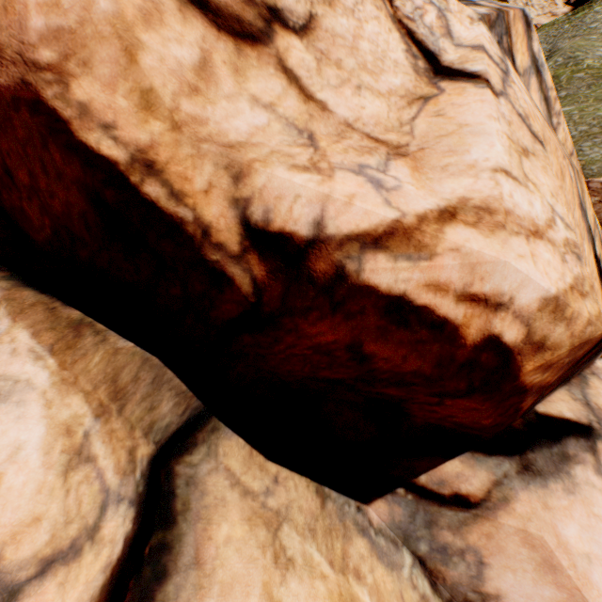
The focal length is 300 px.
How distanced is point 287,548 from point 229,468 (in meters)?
1.16

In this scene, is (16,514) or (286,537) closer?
(16,514)

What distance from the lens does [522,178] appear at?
4.09 metres

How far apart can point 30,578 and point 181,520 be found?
1535 millimetres

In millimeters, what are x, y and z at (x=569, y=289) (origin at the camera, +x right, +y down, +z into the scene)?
(3112, -136, 3488)

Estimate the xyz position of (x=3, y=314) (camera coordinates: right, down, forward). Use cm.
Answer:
(-307, 14, 310)

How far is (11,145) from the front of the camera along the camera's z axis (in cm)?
280

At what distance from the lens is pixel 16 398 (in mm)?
2680

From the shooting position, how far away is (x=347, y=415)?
4715mm

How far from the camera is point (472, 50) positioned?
5527mm

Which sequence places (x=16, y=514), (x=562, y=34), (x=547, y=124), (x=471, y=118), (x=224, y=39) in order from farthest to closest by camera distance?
(x=562, y=34) > (x=547, y=124) > (x=471, y=118) > (x=224, y=39) > (x=16, y=514)

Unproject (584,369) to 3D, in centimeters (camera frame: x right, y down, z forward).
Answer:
(467, 112, 495)

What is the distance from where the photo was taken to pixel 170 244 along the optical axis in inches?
121

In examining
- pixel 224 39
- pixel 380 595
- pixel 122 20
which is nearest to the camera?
pixel 122 20

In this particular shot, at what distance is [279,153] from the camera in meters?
3.32

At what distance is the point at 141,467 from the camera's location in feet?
10.9

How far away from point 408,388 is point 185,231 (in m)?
3.16

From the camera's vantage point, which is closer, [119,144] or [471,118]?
[119,144]

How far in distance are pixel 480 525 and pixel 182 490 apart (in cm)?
388

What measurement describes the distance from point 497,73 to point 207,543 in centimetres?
832

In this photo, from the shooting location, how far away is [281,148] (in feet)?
11.2

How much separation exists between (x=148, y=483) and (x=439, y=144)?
220 inches

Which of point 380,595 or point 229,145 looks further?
point 380,595
